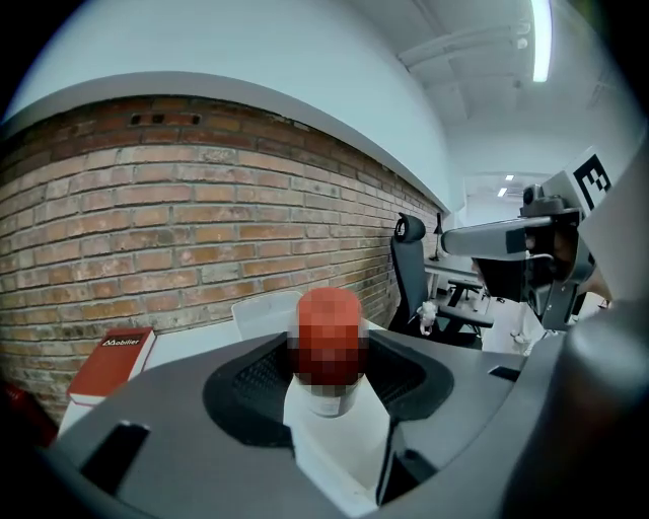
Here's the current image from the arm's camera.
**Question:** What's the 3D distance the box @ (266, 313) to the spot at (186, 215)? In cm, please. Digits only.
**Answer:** 32.7

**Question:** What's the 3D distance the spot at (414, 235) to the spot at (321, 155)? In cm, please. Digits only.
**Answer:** 63.3

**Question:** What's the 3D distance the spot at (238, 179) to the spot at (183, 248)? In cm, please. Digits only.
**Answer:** 24.3

